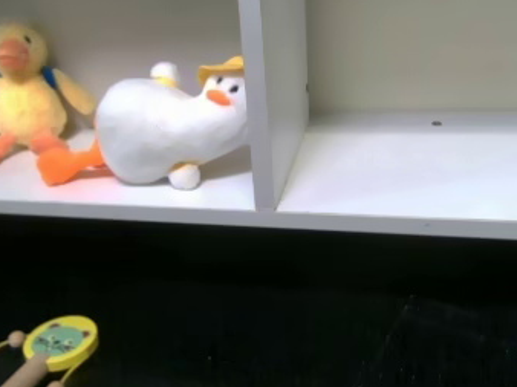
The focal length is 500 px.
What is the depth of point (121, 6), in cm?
45.9
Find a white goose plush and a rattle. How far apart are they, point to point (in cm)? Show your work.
White goose plush: pixel (169, 130), depth ≈ 34.3 cm
Rattle: pixel (57, 346), depth ≈ 33.8 cm
Offset in the image plane ≈ 16.4 cm
Depth offset = 34.3 - 33.8 = 0.5 cm
Distance = √(offset in the image plane² + depth offset²) = √(16.4² + 0.5²) = 16.4 cm
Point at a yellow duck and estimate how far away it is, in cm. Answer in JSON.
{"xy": [23, 92], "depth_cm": 44.8}
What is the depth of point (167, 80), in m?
0.37
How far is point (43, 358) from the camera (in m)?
0.33
